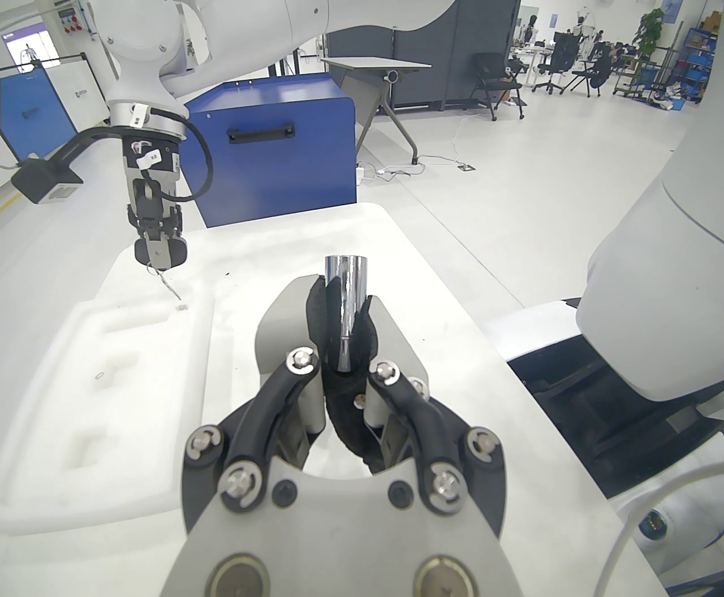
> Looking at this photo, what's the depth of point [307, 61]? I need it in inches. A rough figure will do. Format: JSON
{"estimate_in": 169}
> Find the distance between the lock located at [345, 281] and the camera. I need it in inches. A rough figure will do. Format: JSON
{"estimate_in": 5}
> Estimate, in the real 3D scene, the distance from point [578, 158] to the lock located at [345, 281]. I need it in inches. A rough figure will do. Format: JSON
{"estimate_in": 144}
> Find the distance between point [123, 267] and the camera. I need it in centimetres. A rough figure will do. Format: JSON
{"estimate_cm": 53}
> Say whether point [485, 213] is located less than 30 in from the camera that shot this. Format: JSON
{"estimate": false}
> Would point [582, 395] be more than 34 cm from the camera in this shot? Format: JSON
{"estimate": true}
